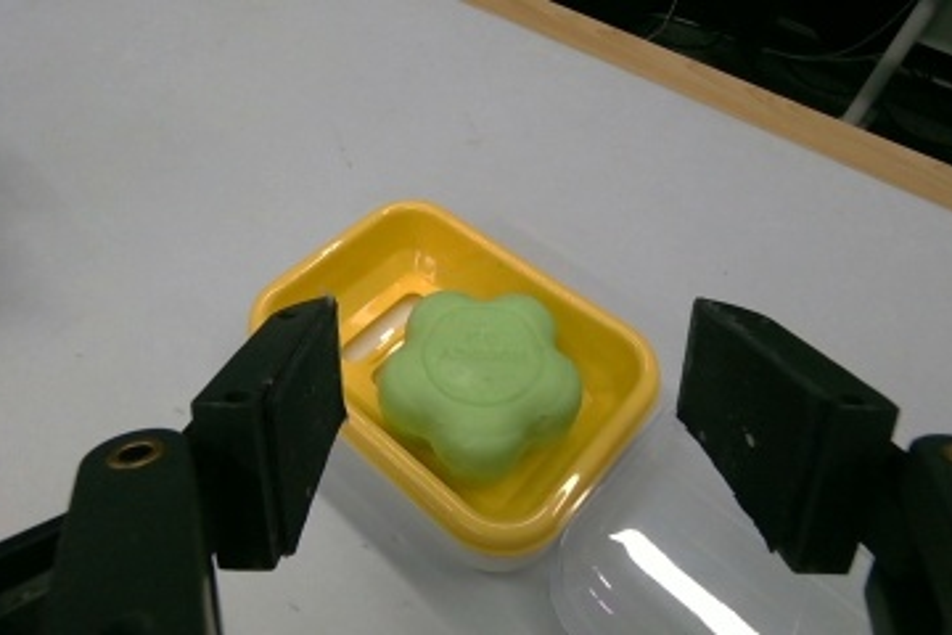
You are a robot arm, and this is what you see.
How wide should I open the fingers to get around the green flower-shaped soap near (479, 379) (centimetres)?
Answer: 6.2 cm
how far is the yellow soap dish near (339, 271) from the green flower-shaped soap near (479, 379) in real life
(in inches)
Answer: Looks like 3.2 in.
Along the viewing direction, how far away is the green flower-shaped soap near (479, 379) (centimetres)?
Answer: Roughly 17.4 cm from the viewpoint.
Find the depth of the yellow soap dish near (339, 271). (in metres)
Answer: I'd estimate 0.224 m.
